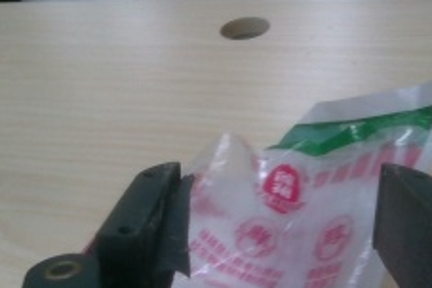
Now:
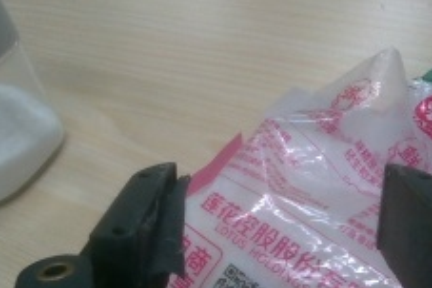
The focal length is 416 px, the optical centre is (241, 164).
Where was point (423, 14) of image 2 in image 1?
[300, 64]
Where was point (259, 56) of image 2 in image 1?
[145, 130]
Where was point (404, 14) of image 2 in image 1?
[283, 66]
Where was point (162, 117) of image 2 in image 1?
[46, 212]
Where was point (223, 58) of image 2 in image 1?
[109, 138]
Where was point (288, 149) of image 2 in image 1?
hidden
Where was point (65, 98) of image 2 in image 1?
out of view
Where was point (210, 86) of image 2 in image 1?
[95, 171]
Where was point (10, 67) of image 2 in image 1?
out of view
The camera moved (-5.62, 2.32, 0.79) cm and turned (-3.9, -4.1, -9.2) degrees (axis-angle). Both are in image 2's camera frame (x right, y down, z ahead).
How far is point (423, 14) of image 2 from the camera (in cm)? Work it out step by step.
Same point in image 1: (300, 64)
Lens distortion: small
Without the rotation = (300, 64) rotated by (3.9, 4.1, 9.2) degrees = (350, 46)
Disparity in x = 350 − 423 = -73 px
Pixels from centre = 350 − 241 = 109 px
Depth = (focal length × move right − pixels from centre × move ahead) / disparity = (416 × (-5.62) − 109 × 0.79) / (-73) = (-2337.92 − 86.11) / (-73) = -2424.03 / (-73) = 33.2 cm
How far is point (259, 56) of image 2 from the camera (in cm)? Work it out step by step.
Same point in image 1: (145, 130)
Lens distortion: small
Without the rotation = (145, 130) rotated by (3.9, 4.1, 9.2) degrees = (184, 90)
Disparity in x = 184 − 259 = -75 px
Pixels from centre = 184 − 241 = -57 px
Depth = (focal length × move right − pixels from centre × move ahead) / disparity = (416 × (-5.62) − (-57) × 0.79) / (-75) = (-2337.92 − (-45.03)) / (-75) = -2292.89 / (-75) = 30.6 cm
